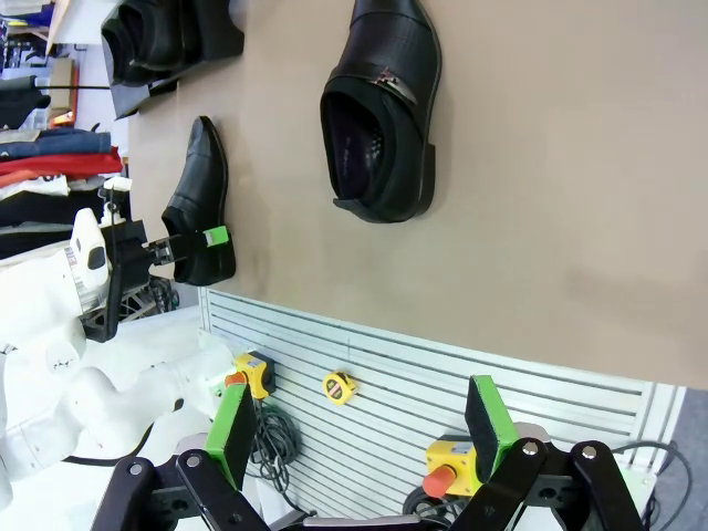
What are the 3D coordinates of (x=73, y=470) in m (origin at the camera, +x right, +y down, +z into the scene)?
(-1.349, 0.954, 1.422)

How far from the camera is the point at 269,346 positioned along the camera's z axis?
84.9 cm

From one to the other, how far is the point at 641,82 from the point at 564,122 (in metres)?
0.081

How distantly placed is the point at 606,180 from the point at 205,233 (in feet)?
1.661

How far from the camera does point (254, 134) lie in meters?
0.549

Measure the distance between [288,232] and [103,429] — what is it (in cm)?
56.1

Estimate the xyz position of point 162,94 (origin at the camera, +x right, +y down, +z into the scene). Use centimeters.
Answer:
(-40.6, -37.6, 72.5)

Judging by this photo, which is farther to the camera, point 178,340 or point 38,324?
point 178,340

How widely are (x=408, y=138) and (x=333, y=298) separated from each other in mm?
241

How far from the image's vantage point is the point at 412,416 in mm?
632

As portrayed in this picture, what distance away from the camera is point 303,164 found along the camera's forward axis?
497 mm

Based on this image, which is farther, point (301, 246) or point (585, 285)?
point (301, 246)

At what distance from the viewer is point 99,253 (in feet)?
1.285

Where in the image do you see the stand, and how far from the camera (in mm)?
(221, 48), 509 mm

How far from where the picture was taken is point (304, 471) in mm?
868

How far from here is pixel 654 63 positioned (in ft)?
0.752

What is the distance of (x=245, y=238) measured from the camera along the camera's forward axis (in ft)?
1.982

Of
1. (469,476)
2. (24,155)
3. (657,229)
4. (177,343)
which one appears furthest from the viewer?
(177,343)
